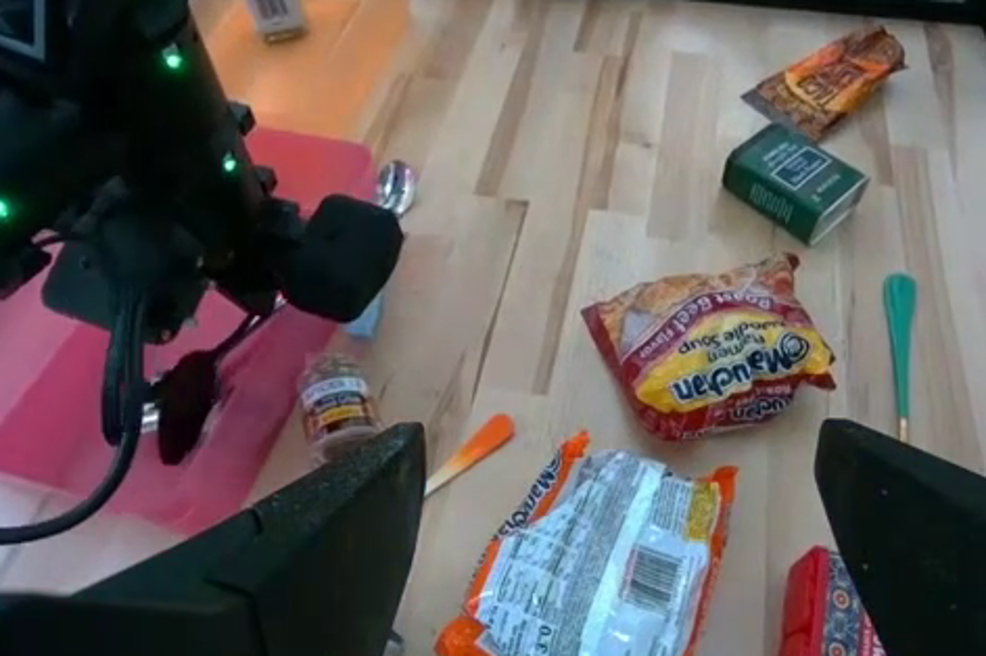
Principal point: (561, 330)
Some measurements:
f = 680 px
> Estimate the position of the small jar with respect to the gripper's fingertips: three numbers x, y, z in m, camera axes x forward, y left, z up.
(0.256, 0.134, -0.017)
